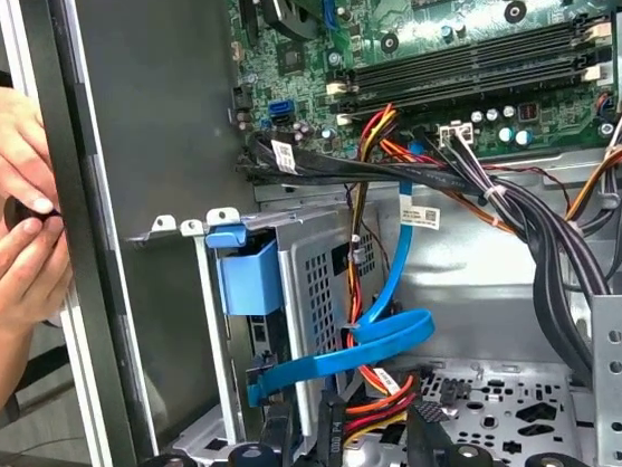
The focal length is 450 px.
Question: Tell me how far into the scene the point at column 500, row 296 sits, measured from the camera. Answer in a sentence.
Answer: In camera coordinates, the point at column 500, row 296 has a depth of 29.6 centimeters.

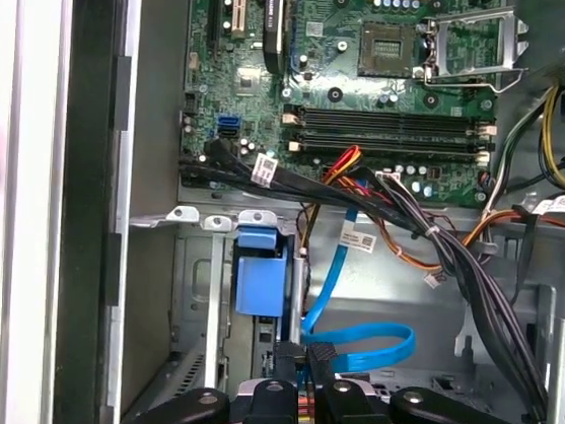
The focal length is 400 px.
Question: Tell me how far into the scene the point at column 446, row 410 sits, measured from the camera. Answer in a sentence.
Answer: In camera coordinates, the point at column 446, row 410 has a depth of 10.5 centimeters.

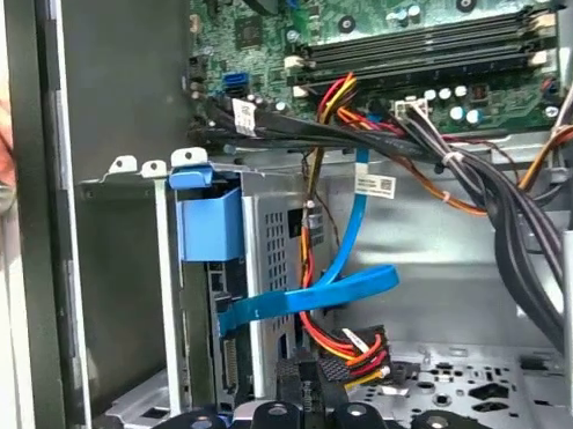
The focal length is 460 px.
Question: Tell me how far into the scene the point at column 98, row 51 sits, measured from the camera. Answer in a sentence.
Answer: In camera coordinates, the point at column 98, row 51 has a depth of 23.2 centimeters.

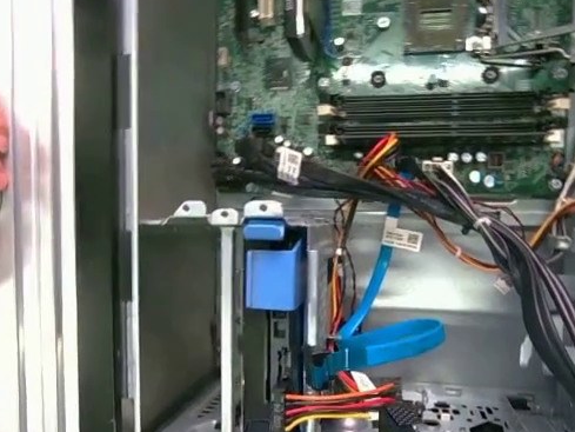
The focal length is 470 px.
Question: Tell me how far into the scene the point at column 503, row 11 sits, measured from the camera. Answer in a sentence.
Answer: In camera coordinates, the point at column 503, row 11 has a depth of 31.0 centimeters.

